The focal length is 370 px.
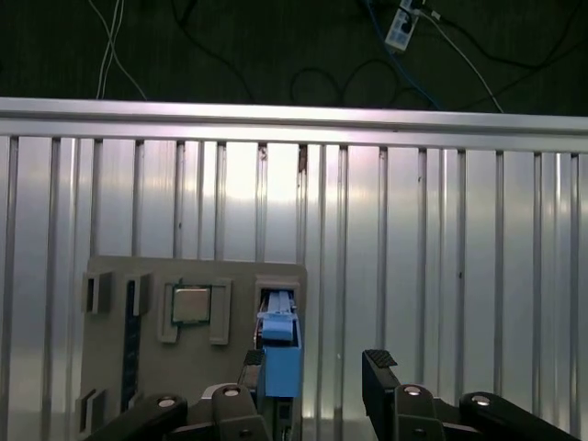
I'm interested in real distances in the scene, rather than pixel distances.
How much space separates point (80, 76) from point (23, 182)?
1.034m

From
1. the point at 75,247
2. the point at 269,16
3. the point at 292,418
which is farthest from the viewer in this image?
the point at 269,16

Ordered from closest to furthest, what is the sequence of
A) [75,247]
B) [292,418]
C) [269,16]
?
[292,418]
[75,247]
[269,16]

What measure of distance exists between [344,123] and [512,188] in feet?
0.602

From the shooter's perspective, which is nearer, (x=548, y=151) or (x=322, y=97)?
(x=548, y=151)

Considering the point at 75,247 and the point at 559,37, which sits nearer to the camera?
the point at 75,247

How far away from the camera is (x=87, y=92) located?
3.864 feet

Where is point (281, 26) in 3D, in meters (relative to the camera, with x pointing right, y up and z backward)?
(-0.034, 0.656, -1.196)

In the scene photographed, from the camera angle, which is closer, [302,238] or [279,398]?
[279,398]

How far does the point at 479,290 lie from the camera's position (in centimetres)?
36.4

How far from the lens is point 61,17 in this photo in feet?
3.882

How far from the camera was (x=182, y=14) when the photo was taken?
1187mm

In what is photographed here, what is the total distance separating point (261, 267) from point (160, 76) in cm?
106.5

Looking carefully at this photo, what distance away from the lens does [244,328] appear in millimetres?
342

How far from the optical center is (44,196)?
1.148ft

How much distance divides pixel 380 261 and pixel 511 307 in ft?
0.462

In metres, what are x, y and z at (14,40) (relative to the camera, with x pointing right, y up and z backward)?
(-0.908, 0.601, -1.180)

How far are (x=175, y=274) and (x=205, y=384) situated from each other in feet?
0.353

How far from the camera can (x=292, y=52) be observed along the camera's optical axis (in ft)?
3.925

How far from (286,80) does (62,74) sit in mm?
730

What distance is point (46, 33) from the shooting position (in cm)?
118.2

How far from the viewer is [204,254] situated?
1.159ft

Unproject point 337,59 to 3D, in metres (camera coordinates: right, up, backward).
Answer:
(0.152, 0.548, -1.203)
